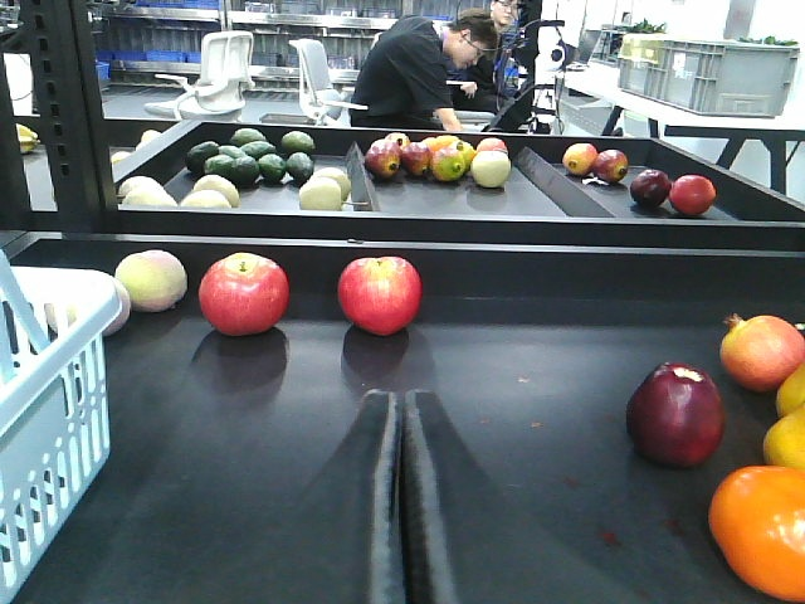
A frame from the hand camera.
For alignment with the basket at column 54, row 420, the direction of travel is left.
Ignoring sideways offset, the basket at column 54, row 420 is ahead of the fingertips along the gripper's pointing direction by 251 mm.
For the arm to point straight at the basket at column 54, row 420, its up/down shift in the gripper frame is 159 mm down.
